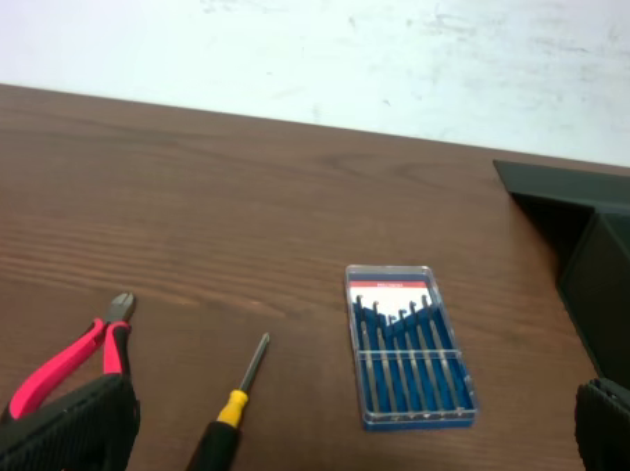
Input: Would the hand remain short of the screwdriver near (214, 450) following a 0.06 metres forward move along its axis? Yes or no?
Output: Yes
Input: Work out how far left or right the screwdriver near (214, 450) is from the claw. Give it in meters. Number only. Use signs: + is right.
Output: -0.073
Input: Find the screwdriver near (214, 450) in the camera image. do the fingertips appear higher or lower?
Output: Higher
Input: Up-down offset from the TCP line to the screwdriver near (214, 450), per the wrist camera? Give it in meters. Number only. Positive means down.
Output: 0.123
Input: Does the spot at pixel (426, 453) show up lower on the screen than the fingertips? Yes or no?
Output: Yes
